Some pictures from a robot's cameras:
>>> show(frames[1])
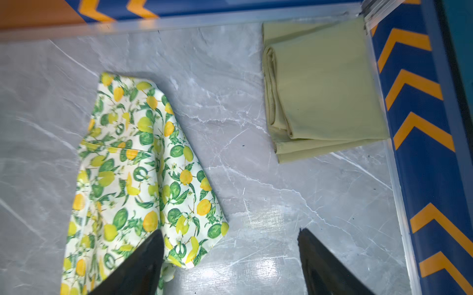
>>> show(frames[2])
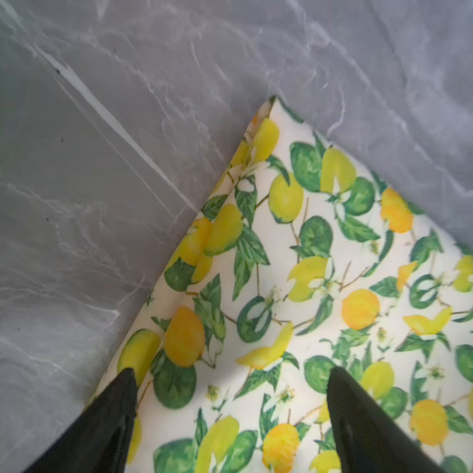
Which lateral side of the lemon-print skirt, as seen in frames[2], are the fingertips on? Left.
